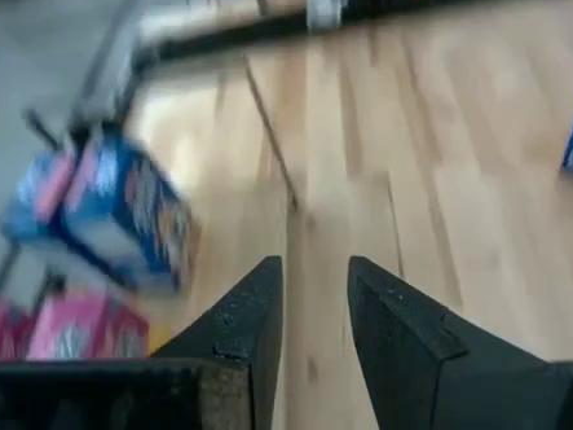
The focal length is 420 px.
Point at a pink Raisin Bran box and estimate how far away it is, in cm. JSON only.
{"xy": [88, 328], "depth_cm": 22.3}
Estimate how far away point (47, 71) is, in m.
2.725
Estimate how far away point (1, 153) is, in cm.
227.8
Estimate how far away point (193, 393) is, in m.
0.036
